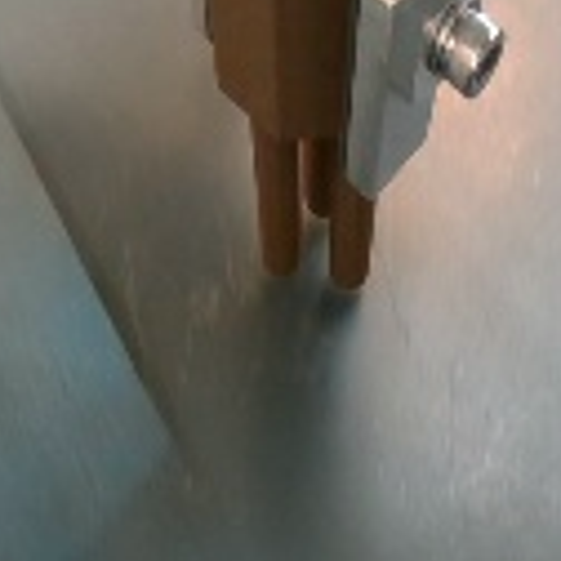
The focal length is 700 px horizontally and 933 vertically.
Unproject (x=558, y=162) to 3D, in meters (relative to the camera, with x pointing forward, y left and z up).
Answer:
(0.225, -0.090, 0.029)

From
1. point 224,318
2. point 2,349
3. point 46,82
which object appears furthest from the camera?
point 46,82

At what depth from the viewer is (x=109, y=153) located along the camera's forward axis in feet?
0.76

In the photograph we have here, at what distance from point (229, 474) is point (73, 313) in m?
0.05

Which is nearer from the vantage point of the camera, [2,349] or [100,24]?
[2,349]

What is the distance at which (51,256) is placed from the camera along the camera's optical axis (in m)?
0.20

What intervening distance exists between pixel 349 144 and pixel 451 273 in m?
0.09

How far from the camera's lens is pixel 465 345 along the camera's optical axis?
202 mm

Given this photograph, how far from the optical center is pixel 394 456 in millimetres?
191

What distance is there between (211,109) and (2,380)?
0.11 meters

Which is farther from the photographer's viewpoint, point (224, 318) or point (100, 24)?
point (100, 24)

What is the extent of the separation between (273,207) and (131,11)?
11.6 centimetres

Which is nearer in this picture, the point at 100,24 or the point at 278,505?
the point at 278,505

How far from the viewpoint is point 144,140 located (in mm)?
234

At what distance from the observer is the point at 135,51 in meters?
0.25

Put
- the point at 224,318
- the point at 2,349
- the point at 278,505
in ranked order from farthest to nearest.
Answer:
the point at 224,318 → the point at 278,505 → the point at 2,349

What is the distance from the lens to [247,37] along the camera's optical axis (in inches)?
5.12

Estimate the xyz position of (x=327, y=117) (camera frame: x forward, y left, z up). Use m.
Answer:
(0.141, -0.010, 0.025)

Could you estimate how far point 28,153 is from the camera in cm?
23.4

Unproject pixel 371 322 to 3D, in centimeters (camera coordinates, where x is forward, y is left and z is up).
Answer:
(20.6, -2.7, -0.9)

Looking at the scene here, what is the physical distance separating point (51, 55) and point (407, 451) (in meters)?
0.16

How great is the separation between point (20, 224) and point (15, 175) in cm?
1.8

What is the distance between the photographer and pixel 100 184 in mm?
228
